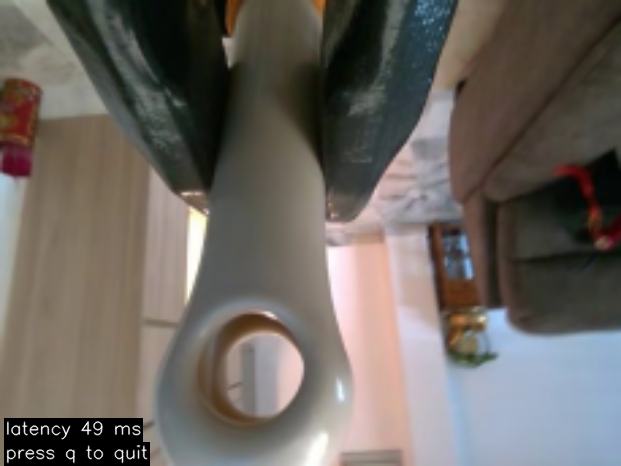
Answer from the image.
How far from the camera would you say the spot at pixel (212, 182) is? 73 millimetres
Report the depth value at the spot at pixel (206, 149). 70 millimetres
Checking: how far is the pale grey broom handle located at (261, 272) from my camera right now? 61 millimetres
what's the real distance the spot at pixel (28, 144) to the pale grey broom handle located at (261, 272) 1480 millimetres
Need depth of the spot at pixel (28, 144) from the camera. 1228 millimetres
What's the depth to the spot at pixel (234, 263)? 61 millimetres
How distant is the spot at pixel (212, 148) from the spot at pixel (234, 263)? 24 millimetres
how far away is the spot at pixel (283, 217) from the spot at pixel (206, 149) 20 millimetres
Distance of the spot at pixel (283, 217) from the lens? 63 millimetres
